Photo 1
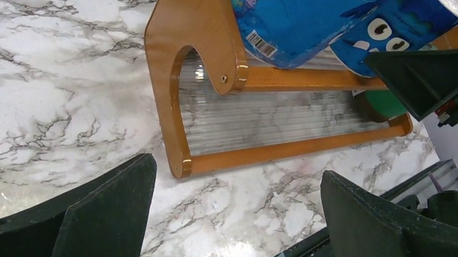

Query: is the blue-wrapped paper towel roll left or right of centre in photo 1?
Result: right
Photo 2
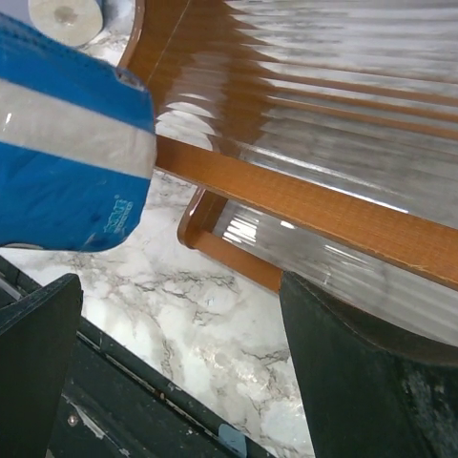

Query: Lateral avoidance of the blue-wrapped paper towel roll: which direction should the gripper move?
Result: right
